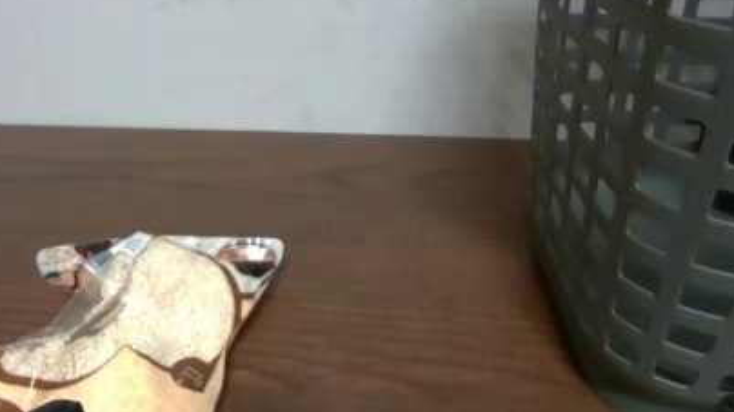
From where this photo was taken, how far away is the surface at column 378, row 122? 0.612 m
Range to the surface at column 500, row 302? 0.389 m
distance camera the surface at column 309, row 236 0.452 m
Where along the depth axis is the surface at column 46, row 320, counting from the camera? 0.364 m
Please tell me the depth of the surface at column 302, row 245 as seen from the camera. 0.440 m
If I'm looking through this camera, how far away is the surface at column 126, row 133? 0.612 m
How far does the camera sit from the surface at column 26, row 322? 0.362 m
